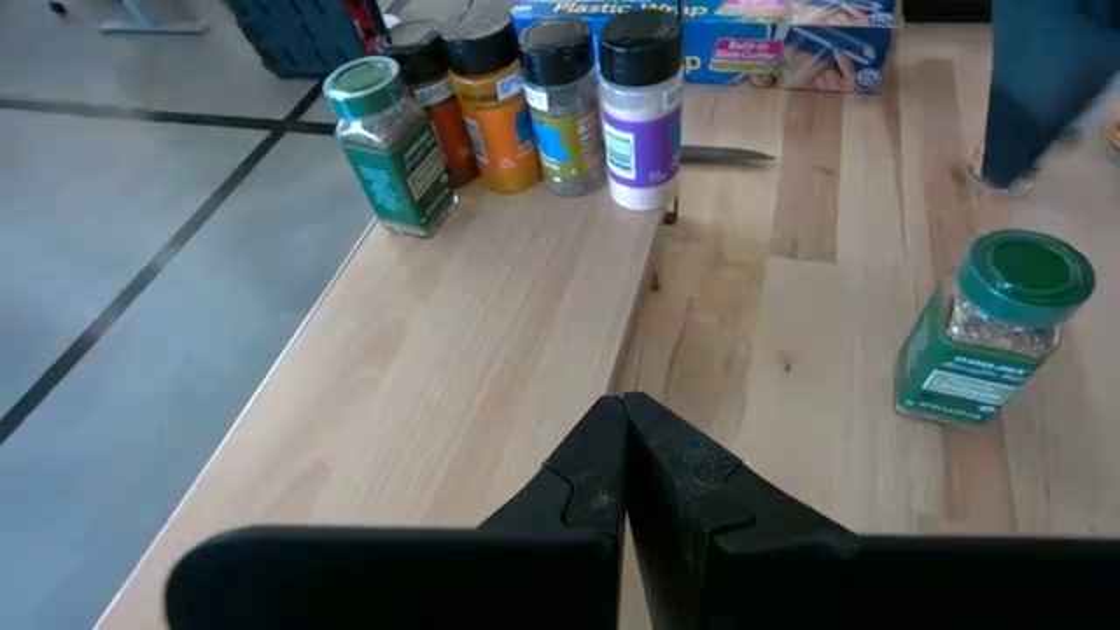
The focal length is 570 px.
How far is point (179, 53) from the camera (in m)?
2.588
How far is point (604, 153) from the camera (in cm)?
36.7
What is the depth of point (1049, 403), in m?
0.301
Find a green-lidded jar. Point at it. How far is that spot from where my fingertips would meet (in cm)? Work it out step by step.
Where the fingertips would meet: pixel (616, 419), depth: about 11.0 cm
Green-lidded jar: pixel (986, 335), depth: about 24.1 cm
Forward = object depth - fingertip depth = 24.1 - 11.0 = 13.1 cm
Right of the fingertips: about 17.1 cm
Down from the fingertips: about -1.3 cm
Straight-line distance = sqrt(forward^2 + right^2 + down^2) = sqrt(13.1^2 + 17.1^2 + (-1.3)^2) = 21.6 cm
